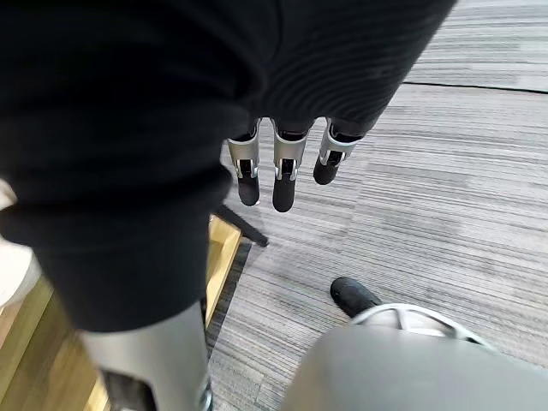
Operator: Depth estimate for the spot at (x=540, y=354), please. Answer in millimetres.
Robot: Roughly 414 mm
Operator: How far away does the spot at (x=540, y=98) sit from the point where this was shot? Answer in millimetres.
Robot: Roughly 533 mm
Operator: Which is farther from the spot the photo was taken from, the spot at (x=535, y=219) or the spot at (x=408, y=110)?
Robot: The spot at (x=408, y=110)
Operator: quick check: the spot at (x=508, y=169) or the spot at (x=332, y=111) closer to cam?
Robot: The spot at (x=332, y=111)
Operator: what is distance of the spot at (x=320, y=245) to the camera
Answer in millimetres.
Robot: Roughly 606 mm
